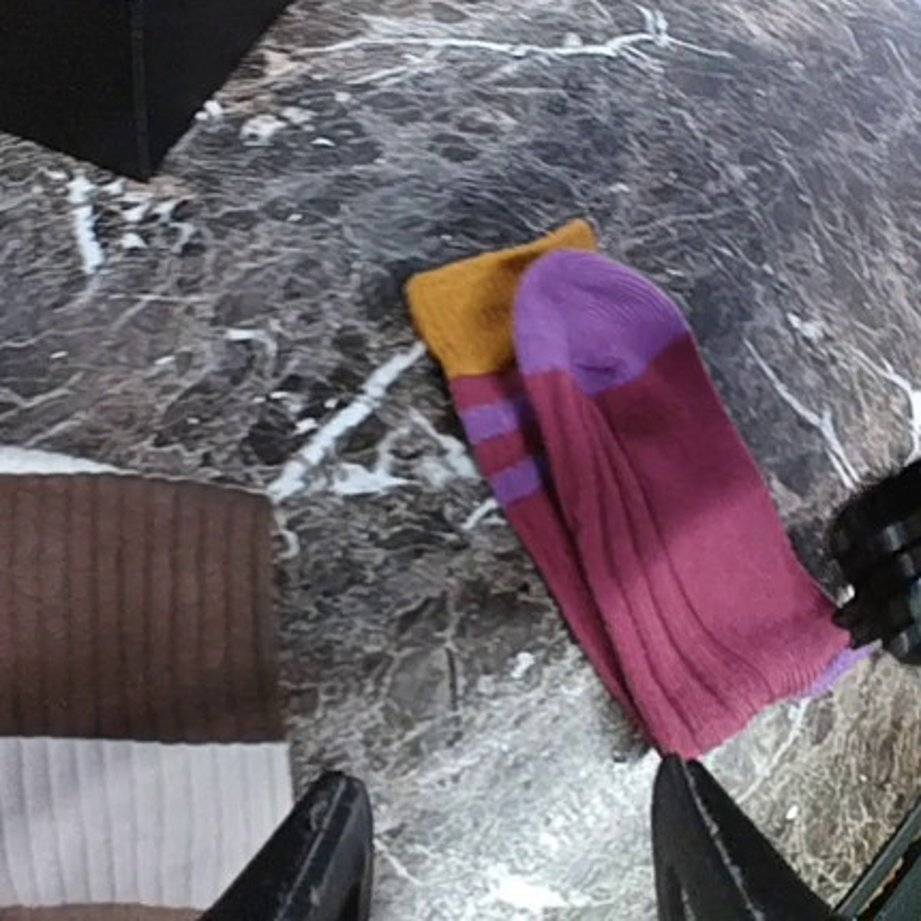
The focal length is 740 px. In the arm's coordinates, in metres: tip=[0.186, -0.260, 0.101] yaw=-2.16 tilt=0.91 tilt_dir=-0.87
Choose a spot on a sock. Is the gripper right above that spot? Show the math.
Sock: at (712, 611)
Going straight down, the gripper lands at: (388, 767)
Gap right in the image ≈ 0.092 m
Gap up in the image ≈ 0.041 m
Image right, in the arm's axes = (cos(yaw), sin(yaw)) = (cos(-2.16), sin(-2.16)) = (-0.556, -0.831)
Image up, in the arm's axes = (-sin(yaw), cos(yaw)) = (0.831, -0.556)
Move = gap right × image right + gap up × image up = 0.092 × (-0.556, -0.831) + 0.041 × (0.831, -0.556) = (-0.017, -0.099) m
Target = tip + move = (0.186, -0.260) + (-0.017, -0.099) = (0.169, -0.359) m
Length of the move = √((-0.017)² + (-0.099)²) = 0.100 m
Lined up (within 0.02 m)? 0.100 ≥ 0.02, so no
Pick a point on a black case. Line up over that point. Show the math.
Black case: at (73, 22)
Going straight down, the gripper lands at: (388, 767)
Gap right in the image ≈ -0.109 m
Gap up in the image ≈ 0.169 m
Image right, in the arm's axes = (cos(yaw), sin(yaw)) = (cos(-2.16), sin(-2.16)) = (-0.556, -0.831)
Image up, in the arm's axes = (-sin(yaw), cos(yaw)) = (0.831, -0.556)
Move = gap right × image right + gap up × image up = -0.109 × (-0.556, -0.831) + 0.169 × (0.831, -0.556) = (0.201, -0.003) m
Target = tip + move = (0.186, -0.260) + (0.201, -0.003) = (0.387, -0.263) m
Length of the move = √(0.201² + (-0.003)²) = 0.201 m
Lined up before the move (within 0.02 m)? 0.201 ≥ 0.02, so no
